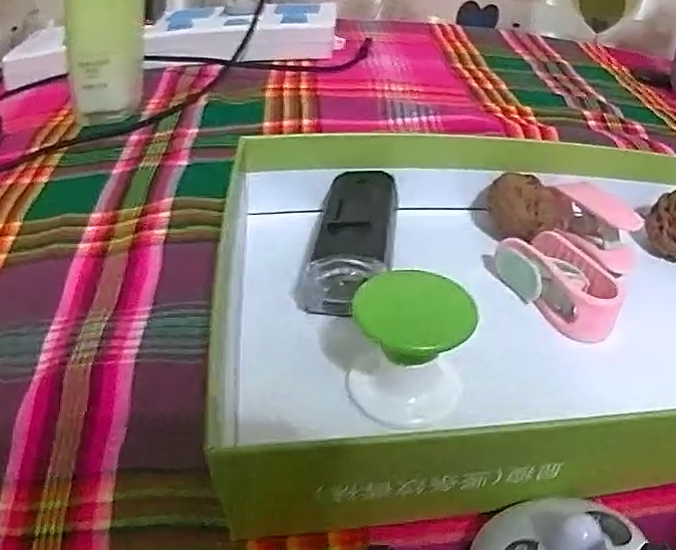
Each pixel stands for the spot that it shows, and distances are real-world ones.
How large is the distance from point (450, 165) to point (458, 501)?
147 mm

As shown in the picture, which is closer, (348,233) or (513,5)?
(348,233)

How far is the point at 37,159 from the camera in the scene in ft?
1.006

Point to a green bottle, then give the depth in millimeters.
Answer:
(103,13), 304 millimeters

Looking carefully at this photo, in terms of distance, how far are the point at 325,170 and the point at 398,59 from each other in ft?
0.744

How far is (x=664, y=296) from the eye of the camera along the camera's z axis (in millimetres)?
219

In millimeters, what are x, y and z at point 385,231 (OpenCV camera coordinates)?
(16, -15, 209)

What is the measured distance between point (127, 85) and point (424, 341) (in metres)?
0.269

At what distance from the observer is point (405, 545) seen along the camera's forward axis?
13.9 cm

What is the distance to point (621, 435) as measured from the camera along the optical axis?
0.129 m

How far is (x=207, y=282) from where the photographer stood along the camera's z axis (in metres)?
0.220

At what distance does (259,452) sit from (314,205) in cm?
14.5

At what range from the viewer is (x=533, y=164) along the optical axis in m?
0.247

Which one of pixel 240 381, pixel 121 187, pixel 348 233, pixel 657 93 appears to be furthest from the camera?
pixel 657 93

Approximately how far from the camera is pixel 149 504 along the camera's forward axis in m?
0.149

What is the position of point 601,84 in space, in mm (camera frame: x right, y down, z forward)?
(193, -156, 437)

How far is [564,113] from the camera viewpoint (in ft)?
1.197

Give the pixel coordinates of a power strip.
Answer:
[237,26]

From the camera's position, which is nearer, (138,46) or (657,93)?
(138,46)
